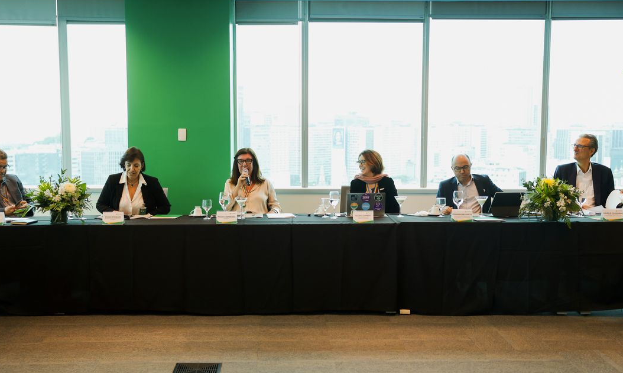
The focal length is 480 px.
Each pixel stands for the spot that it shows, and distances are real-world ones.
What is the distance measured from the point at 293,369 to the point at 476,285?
1699 millimetres

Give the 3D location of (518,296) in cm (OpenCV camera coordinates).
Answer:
(161, 86, 378)

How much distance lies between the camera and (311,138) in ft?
21.6

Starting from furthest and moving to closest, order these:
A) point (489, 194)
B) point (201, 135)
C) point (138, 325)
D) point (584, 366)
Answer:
1. point (201, 135)
2. point (489, 194)
3. point (138, 325)
4. point (584, 366)

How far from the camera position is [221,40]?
5.70 metres

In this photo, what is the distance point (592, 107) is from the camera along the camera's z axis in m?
6.64

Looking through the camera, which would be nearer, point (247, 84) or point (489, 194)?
point (489, 194)

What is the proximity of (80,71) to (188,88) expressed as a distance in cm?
175

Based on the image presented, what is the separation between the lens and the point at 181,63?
5719mm

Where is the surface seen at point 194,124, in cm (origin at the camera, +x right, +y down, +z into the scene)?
(-143, -75, 580)

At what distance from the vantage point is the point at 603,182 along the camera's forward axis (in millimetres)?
4761

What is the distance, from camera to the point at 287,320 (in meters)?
3.63

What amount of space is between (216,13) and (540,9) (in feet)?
13.8

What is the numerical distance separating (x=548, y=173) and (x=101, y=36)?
6343 mm

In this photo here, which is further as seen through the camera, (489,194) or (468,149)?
(468,149)

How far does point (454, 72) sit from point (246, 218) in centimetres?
402

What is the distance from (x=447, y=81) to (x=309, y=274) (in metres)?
4.02

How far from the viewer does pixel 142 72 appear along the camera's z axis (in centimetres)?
571

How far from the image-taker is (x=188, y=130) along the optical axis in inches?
229

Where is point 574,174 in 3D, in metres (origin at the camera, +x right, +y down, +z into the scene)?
(2.59, -0.12, 4.80)

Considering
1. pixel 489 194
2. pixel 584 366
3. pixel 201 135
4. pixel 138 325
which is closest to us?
pixel 584 366

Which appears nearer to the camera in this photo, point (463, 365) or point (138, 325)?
point (463, 365)

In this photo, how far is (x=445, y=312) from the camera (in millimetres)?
3754
